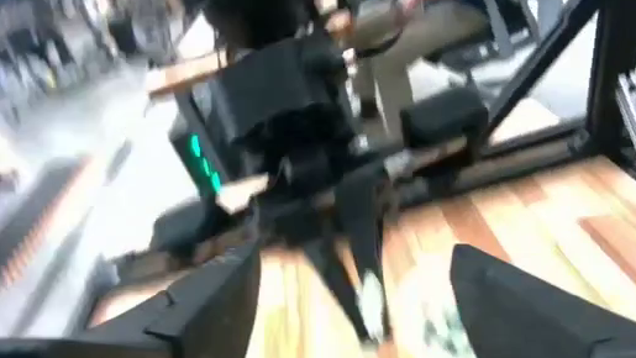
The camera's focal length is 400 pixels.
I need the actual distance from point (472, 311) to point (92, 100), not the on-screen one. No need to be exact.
Just about 18 feet.
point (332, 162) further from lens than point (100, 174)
no
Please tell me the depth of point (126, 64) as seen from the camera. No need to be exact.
I'd say 17 feet.
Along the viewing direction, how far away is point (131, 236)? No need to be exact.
Looks like 8 feet.
